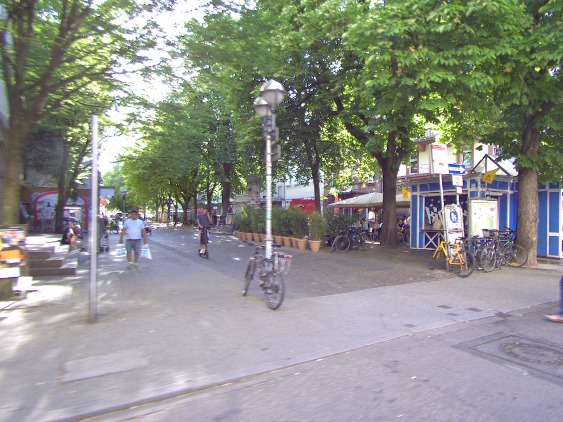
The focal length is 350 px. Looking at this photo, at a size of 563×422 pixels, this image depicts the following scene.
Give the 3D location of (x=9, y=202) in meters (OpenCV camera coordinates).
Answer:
(-4.73, -0.14, 6.16)

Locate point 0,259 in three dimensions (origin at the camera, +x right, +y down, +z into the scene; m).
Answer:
(-4.83, 0.80, 6.09)

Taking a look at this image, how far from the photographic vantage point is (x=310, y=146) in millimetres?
20886

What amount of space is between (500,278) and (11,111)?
10674mm

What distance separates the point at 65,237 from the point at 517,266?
51.7 ft

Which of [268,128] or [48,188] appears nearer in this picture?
[268,128]

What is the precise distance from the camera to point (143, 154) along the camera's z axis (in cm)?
2176

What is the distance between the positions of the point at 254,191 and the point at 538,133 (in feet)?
72.4

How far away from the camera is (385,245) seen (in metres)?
15.0

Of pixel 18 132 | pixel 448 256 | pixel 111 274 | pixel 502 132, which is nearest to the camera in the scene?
pixel 18 132

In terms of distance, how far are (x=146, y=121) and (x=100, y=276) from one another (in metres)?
4.06

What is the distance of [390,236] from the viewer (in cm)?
1634

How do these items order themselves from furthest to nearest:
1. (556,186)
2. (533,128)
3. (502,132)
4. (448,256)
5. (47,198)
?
(47,198) → (556,186) → (502,132) → (533,128) → (448,256)

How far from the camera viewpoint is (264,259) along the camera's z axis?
6.22 metres

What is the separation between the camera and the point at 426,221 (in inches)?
591

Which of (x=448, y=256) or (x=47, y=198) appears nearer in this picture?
(x=448, y=256)

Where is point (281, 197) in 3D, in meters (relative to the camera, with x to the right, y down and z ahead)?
(0.06, -1.86, 50.07)

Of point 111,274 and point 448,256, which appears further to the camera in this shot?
point 448,256

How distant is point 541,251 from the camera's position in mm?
12819

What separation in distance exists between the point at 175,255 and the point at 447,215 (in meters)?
9.48

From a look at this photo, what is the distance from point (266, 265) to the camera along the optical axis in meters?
6.18

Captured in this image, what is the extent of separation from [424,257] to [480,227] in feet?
7.44

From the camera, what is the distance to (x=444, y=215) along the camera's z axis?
31.0ft
